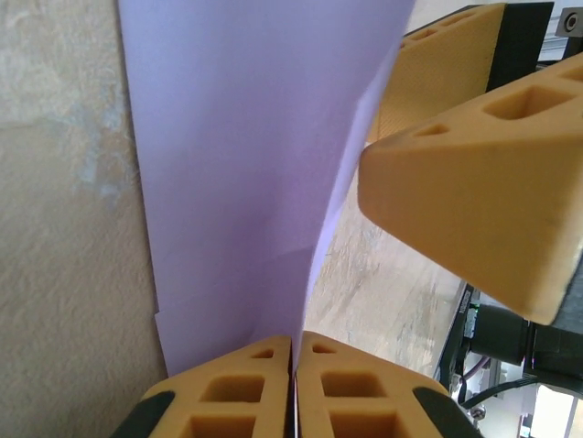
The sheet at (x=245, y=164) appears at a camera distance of 0.085 m.
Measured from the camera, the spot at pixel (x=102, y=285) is 0.066 m away.
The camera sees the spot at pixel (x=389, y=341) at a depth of 0.220 m.
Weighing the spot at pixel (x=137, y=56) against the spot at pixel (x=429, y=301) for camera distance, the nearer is the spot at pixel (x=137, y=56).
